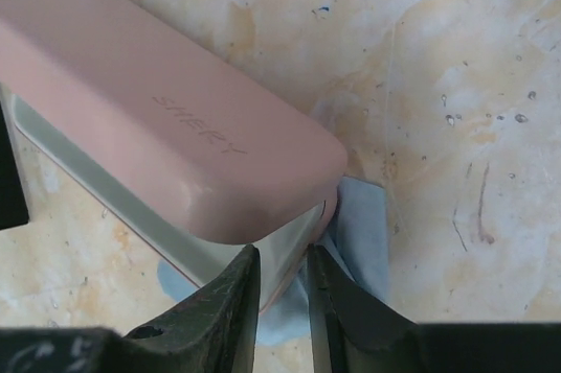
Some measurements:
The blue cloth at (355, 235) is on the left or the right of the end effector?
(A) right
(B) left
A
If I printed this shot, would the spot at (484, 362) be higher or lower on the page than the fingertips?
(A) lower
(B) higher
A
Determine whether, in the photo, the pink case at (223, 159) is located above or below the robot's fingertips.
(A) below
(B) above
B
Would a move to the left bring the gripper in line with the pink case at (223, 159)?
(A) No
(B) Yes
B
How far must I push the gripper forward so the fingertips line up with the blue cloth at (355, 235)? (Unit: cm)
0.6 centimeters
